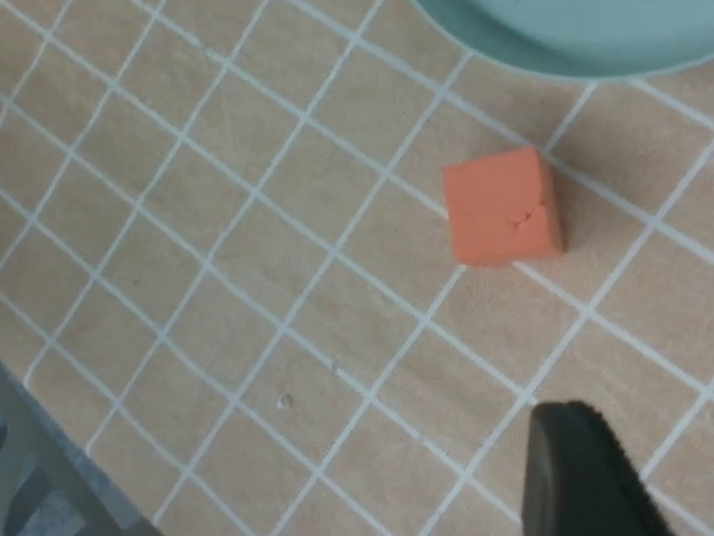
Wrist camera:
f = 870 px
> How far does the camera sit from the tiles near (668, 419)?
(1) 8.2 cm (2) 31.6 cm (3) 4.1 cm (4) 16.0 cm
(2)
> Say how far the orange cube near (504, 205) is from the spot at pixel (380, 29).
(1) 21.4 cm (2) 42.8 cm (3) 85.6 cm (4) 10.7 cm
(4)
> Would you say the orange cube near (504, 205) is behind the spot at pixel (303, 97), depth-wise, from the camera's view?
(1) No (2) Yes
(1)
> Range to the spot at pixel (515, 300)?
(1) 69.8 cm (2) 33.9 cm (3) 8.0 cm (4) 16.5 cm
(2)
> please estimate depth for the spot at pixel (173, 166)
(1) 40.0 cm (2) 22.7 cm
(1)
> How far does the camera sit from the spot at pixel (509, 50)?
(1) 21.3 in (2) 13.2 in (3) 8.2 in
(2)
